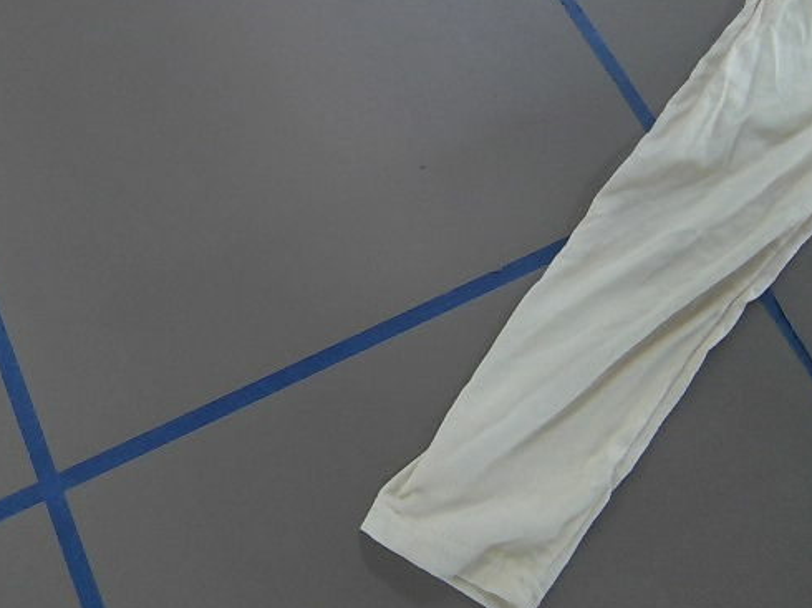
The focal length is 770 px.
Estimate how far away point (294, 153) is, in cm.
46.0
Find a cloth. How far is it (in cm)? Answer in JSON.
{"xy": [743, 168], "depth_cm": 46.4}
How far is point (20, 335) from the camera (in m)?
0.419
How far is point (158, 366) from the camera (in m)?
0.416
